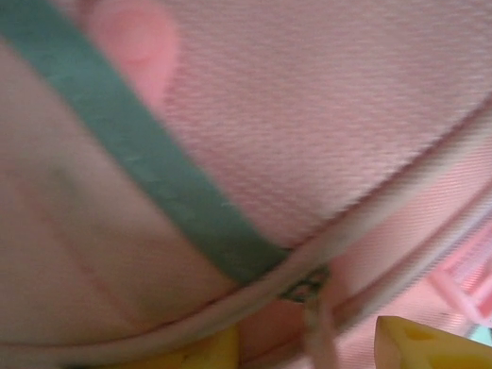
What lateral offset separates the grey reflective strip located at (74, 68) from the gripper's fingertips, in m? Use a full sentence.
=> Measured left/right from the fingertips, the grey reflective strip located at (74, 68) sits 0.036 m to the left.
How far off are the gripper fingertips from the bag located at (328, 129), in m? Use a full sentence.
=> The Euclidean distance from the gripper fingertips to the bag located at (328, 129) is 0.053 m.
